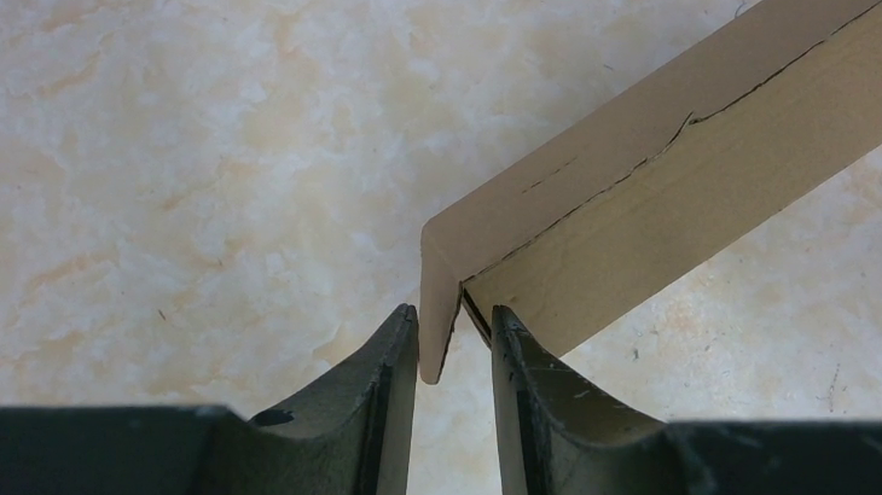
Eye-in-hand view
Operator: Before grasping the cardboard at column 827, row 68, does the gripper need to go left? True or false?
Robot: False
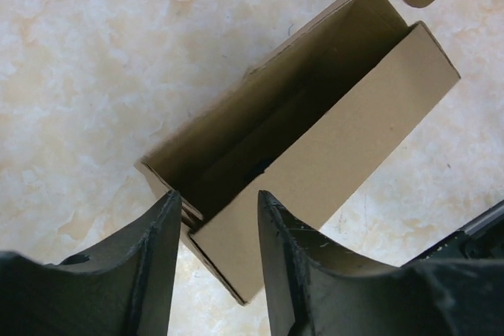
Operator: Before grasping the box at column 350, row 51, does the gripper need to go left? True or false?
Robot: False
